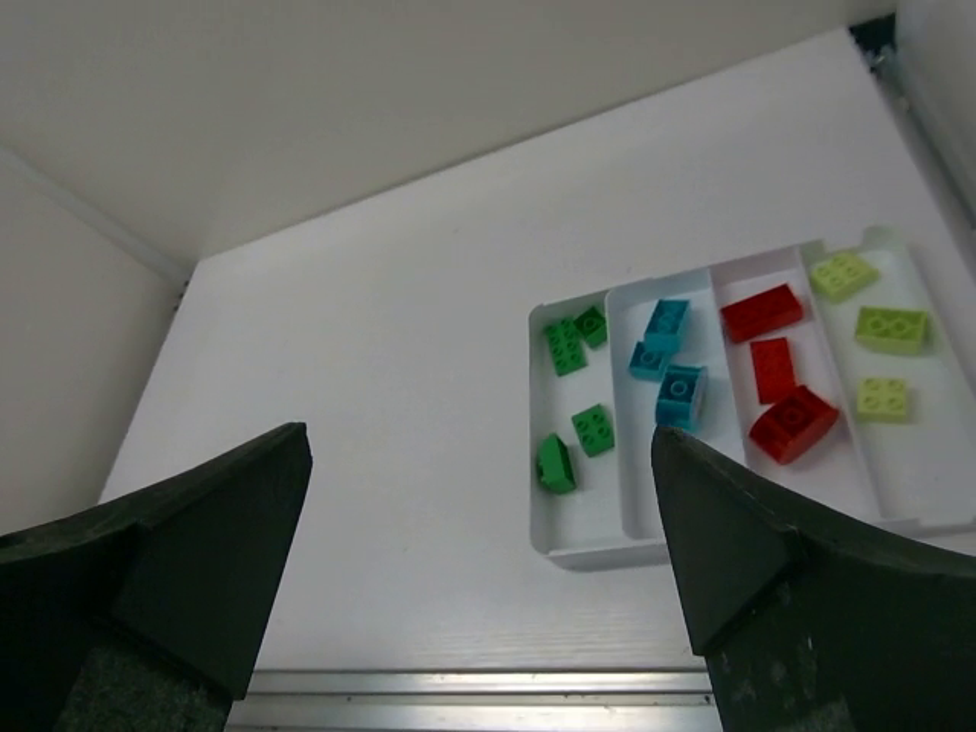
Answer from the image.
<question>How far away does the green two-by-four studded brick at (845, 273) sit from the point where this was shot? Answer in m. No need to be exact. Digits only.</question>
<answer>0.53</answer>
<question>Looking at the picture, what's the actual width of the red lego at (773, 308)? Answer in m. No need to be exact. Digits only.</question>
<answer>0.03</answer>
<question>How wide do my fingers need to spread to hold the green two-by-four studded brick at (845, 273)? Answer in m. No need to be exact. Digits only.</question>
<answer>0.05</answer>
